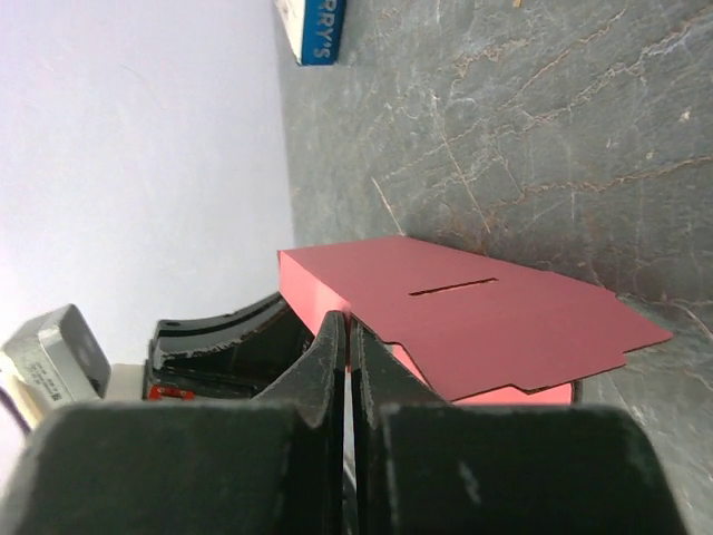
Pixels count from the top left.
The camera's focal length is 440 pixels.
Looking at the point at (x=412, y=69) and the point at (x=57, y=38), the one further back is the point at (x=57, y=38).
The distance of the point at (x=426, y=156) from the point at (x=66, y=261) is about 60.0 cm.
The 3D distance between the point at (x=574, y=196) and the point at (x=57, y=38) comes to 69.8 cm.
Judging by eye, the point at (x=574, y=196) is 14.7 cm from the camera.
The point at (x=548, y=194) and the point at (x=412, y=69) sit about 12.4 cm from each other.
